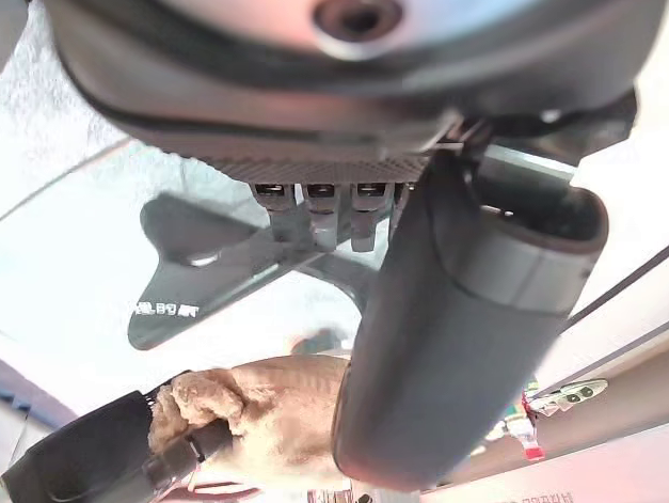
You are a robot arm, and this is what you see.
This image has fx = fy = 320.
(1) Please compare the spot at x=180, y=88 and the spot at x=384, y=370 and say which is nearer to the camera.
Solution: spot at x=180, y=88
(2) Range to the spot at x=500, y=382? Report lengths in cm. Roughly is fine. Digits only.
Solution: 7
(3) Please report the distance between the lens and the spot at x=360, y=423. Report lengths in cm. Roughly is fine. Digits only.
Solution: 9
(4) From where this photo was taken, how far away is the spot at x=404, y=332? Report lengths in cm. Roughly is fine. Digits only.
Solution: 7
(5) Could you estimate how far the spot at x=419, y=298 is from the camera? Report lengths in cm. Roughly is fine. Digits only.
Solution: 7
